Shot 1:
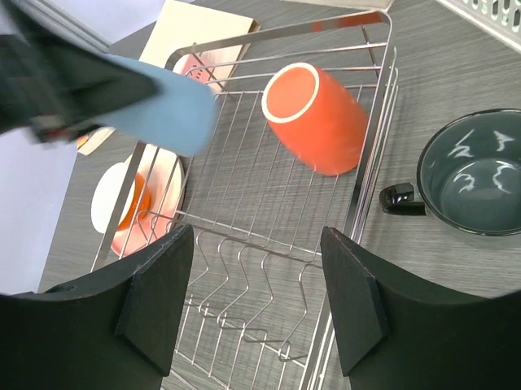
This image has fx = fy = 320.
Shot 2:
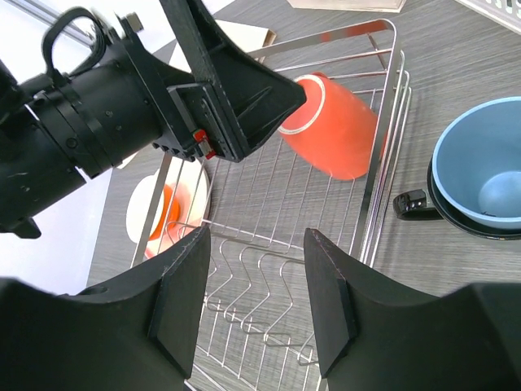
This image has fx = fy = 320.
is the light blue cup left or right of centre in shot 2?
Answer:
right
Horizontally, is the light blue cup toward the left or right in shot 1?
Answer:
left
